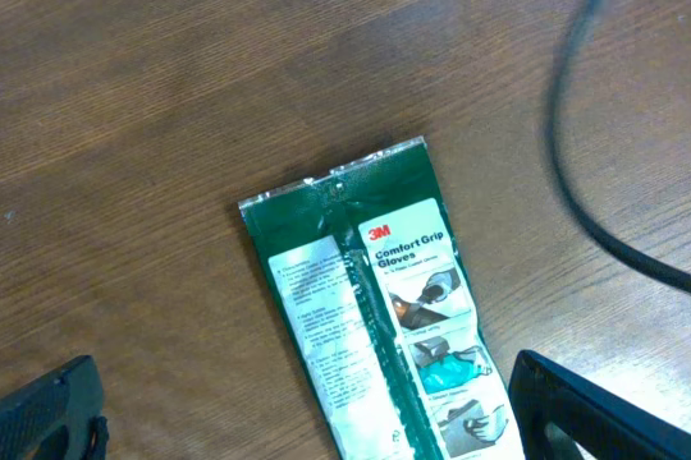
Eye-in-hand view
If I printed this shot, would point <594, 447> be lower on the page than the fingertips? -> yes
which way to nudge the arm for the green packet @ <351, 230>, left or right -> right
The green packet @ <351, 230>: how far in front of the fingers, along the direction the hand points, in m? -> approx. 0.202 m
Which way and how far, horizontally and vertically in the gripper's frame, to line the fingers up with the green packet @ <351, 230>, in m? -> 0.031 m to the right, 0.062 m down
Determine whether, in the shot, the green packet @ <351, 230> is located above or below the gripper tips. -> above
